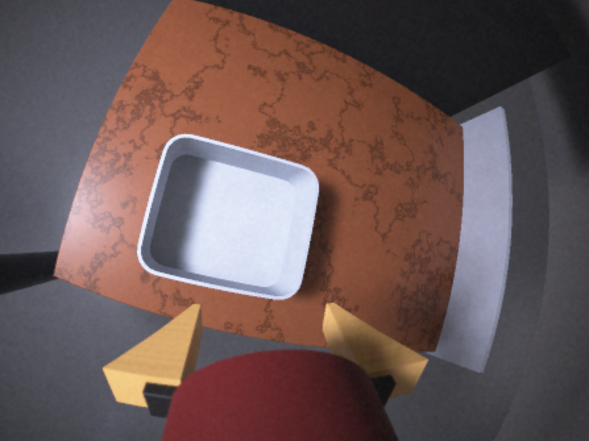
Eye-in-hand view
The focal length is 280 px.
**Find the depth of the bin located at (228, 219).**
430 millimetres

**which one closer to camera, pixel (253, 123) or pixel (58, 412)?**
Pixel (253, 123)

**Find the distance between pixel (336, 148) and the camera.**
516 millimetres

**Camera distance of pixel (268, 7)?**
515 millimetres

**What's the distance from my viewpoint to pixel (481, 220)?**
583 millimetres

